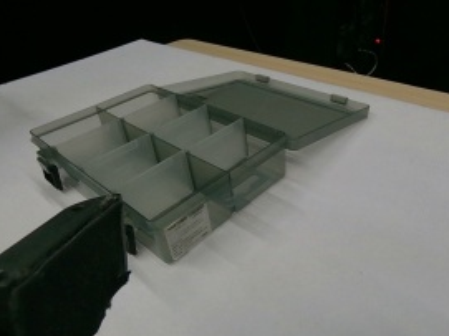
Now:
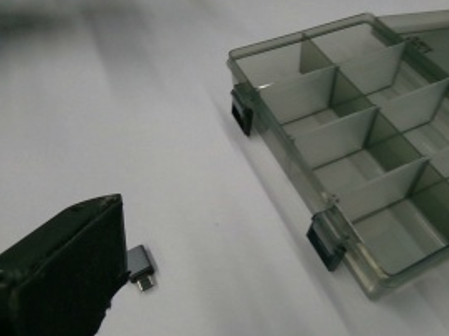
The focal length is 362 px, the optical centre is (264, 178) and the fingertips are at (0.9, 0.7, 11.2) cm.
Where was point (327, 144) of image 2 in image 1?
[120, 169]
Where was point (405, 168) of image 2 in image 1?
[169, 160]
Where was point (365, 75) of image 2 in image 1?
[145, 118]
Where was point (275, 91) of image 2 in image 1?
[70, 144]
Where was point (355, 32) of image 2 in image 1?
[144, 99]
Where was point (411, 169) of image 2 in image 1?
[177, 161]
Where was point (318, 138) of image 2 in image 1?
[105, 162]
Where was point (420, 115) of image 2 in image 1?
[198, 137]
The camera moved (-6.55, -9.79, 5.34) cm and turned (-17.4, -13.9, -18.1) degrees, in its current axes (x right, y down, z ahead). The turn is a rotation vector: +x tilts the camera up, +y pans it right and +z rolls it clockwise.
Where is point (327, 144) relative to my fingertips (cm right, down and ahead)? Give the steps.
Match in image 1: (120, 169)
Lens distortion: small
Without the rotation = (120, 169) rotated by (17.4, 13.9, 18.1) degrees = (235, 28)
Disparity in y = 28 - 144 = -116 px
Pixels from centre = 28 - 178 = -150 px
Depth = (focal length * move down - pixels from centre * move ahead) / disparity = (362 * (-9.79) - (-150) * 5.34) / (-116) = (-3543.98 - (-801)) / (-116) = -2742.98 / (-116) = 23.6 cm
Right of the camera = (x - centre x) * depth / focal length = (327 - 264) * 23.6 / 362 = 4.1 cm
Down from the camera = (y - centre y) * depth / focal length = (144 - 178) * 23.6 / 362 = -2.2 cm
From the fingertips = (right, down, depth) - fingertips = (4.1, -2.2, 23.6) - (0.9, 0.7, 11.2) = (3.2, -2.9, 12.4) cm
Is that point where the fingertips would close? no
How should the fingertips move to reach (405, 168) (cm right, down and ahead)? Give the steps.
Match in image 1: (169, 160)
Lens distortion: small
Without the rotation = (169, 160) rotated by (17.4, 13.9, 18.1) degrees = (283, 32)
Disparity in y = 32 - 168 = -136 px
Pixels from centre = 32 - 178 = -146 px
Depth = (focal length * move down - pixels from centre * move ahead) / disparity = (362 * (-9.79) - (-146) * 5.34) / (-136) = (-3543.98 - (-779.64)) / (-136) = -2764.34 / (-136) = 20.3 cm
Right of the camera = (x - centre x) * depth / focal length = (405 - 264) * 20.3 / 362 = 7.9 cm
Down from the camera = (y - centre y) * depth / focal length = (168 - 178) * 20.3 / 362 = -0.6 cm
From the fingertips = (right, down, depth) - fingertips = (7.9, -0.6, 20.3) - (0.9, 0.7, 11.2) = (7.0, -1.3, 9.1) cm
Is that point where the fingertips would close? no
